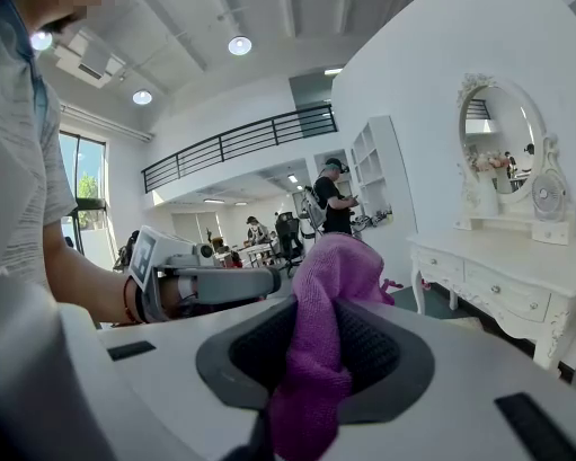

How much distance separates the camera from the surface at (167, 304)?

approximately 0.17m

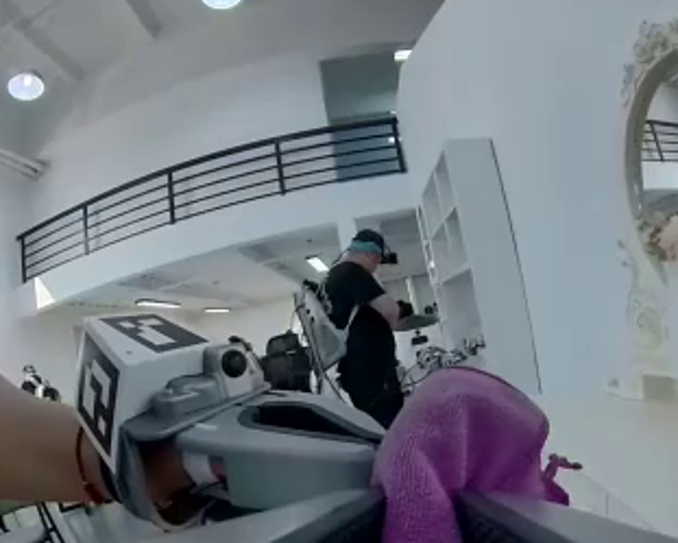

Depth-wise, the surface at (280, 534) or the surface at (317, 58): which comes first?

the surface at (280, 534)

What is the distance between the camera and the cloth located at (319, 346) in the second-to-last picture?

approximately 0.10m

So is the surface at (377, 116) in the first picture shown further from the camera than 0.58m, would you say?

yes

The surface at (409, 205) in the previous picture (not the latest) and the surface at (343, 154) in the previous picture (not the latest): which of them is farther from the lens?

the surface at (343, 154) in the previous picture (not the latest)

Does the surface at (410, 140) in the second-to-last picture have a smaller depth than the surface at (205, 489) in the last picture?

no

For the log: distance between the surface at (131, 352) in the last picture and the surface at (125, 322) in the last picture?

approximately 0.04m

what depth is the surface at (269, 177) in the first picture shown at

approximately 4.74m

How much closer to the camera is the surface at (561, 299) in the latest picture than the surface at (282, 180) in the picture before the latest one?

4.10m

